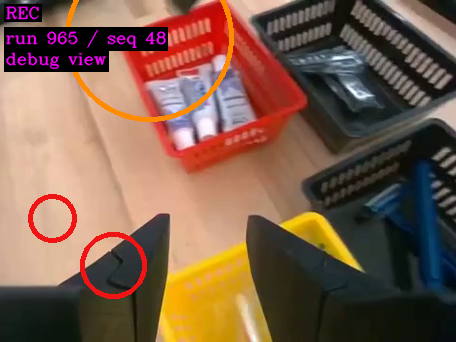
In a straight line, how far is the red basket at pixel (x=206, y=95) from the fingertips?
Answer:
About 209 mm.
